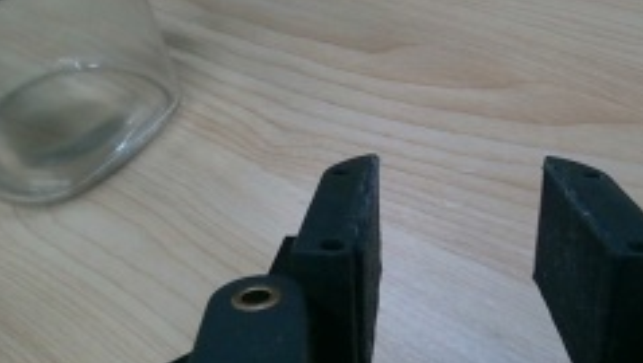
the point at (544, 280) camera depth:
9.4 centimeters
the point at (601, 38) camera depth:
22.6 centimeters
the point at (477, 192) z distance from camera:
18.1 centimeters
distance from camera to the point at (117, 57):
20.0 centimeters
